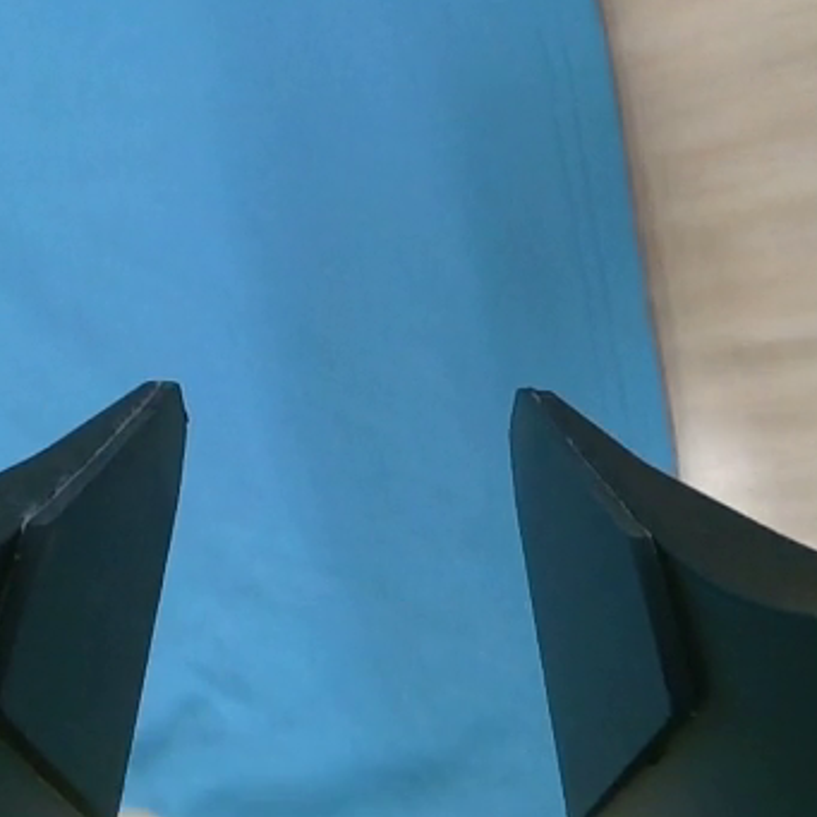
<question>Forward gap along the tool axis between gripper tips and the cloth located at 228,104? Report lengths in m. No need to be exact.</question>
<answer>Approx. 0.16 m.</answer>
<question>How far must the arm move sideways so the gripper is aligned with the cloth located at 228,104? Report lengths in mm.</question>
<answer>Best guess: 39 mm to the left.</answer>
